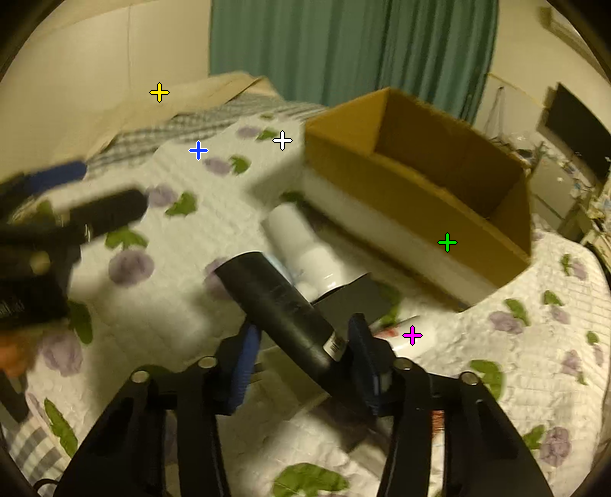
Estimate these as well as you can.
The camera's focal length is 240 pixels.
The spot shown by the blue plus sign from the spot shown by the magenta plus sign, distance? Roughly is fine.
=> 35 cm or so.
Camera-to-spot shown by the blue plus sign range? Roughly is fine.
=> About 30 cm.
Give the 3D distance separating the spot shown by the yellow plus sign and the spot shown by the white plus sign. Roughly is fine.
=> About 43 cm.
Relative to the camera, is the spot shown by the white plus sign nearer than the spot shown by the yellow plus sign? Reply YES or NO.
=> YES
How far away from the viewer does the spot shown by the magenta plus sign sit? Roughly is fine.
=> Depth: 17 cm.
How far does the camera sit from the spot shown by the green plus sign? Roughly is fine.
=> I'd say 15 cm.
